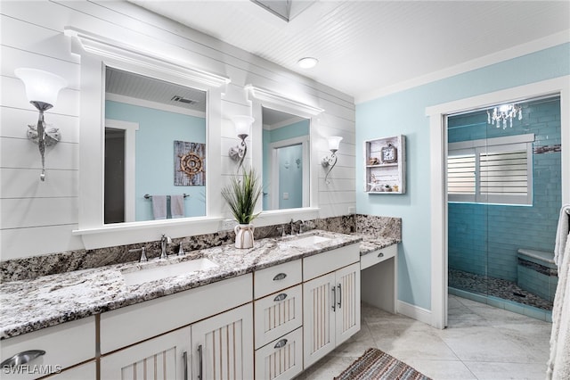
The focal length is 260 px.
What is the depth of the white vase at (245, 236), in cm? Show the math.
Endpoints: (244, 224), (244, 249)
True size ≈ 18.2 cm
Apparent size = 249 − 224 = 25 px
Depth = focal length × true size ÷ apparent size = 260 × 18.2 ÷ 25 = 189.3 cm
